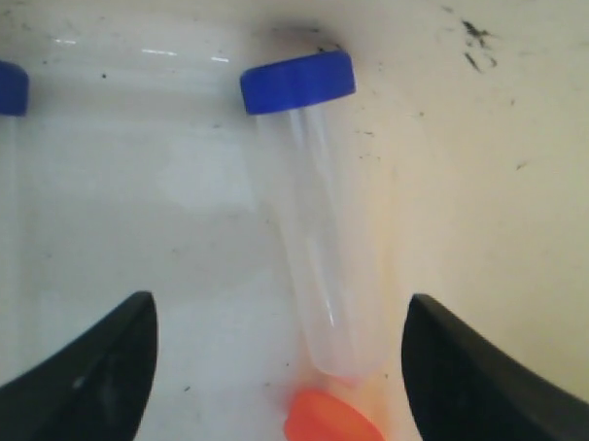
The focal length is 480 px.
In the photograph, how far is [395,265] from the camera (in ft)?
0.556

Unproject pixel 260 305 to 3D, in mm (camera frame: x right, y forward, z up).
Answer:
(-12, 167, -29)

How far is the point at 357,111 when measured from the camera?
6.39 inches

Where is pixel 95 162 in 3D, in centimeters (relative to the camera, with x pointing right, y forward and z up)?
(-6.0, 14.4, 1.8)

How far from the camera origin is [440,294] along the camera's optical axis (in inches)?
5.81

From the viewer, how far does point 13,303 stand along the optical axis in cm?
14.3

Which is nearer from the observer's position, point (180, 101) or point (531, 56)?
point (531, 56)

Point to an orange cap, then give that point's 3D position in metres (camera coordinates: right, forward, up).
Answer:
(331, 427), at (0.012, 0.161, -0.068)

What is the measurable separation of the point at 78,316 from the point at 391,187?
0.110m

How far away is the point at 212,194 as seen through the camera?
0.512 ft

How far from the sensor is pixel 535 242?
0.114 meters

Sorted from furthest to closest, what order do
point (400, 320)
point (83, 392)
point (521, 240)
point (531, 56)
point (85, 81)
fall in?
point (400, 320) > point (85, 81) > point (521, 240) > point (531, 56) > point (83, 392)

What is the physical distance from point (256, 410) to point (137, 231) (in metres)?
0.076

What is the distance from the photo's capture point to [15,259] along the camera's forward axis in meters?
0.142

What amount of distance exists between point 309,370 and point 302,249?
45mm

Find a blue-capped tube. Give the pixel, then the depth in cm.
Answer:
[313, 269], 17.0 cm

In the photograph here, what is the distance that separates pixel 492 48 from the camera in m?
0.104

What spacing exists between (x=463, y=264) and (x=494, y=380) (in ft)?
0.191
